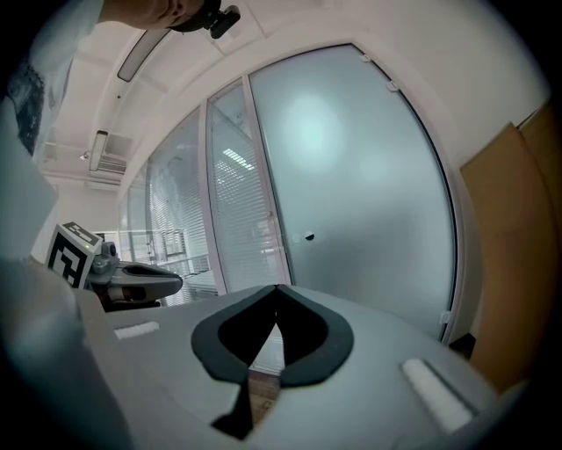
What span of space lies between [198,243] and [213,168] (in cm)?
50.9

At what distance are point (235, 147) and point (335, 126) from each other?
560 millimetres

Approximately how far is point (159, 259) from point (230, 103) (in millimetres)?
1538

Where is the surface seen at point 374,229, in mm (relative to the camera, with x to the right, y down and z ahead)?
(401, 40, 492)

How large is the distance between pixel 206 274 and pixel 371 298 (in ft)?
3.137

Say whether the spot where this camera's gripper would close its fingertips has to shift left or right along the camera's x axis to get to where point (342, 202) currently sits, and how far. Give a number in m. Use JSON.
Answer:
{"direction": "right", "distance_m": 0.280}

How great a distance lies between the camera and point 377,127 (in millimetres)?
472

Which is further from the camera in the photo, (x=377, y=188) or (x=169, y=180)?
(x=169, y=180)

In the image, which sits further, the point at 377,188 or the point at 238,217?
the point at 238,217

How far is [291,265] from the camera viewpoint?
61.5cm

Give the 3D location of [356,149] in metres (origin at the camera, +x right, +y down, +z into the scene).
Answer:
(0.347, -0.321, 0.514)

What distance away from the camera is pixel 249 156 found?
0.675 meters

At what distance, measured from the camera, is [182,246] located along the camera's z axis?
87.3cm

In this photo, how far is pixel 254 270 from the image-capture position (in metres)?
0.668

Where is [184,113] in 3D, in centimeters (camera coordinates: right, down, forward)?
(-93.5, -104.9, 92.3)

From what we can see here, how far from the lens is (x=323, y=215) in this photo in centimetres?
56.7

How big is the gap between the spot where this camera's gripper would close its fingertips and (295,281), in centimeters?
56.2

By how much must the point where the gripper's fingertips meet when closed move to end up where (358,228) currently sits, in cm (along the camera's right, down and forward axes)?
(34.3, -2.0, 40.9)

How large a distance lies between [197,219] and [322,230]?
2.560 ft

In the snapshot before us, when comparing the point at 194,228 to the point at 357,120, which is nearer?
the point at 357,120

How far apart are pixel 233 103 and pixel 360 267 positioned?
125.5 cm

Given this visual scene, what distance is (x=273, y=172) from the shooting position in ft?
2.126

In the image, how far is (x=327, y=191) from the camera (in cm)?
56.2

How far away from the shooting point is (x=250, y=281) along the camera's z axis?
674 millimetres

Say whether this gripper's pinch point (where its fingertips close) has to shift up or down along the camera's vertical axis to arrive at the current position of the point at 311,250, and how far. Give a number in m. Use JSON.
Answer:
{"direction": "down", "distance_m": 0.081}
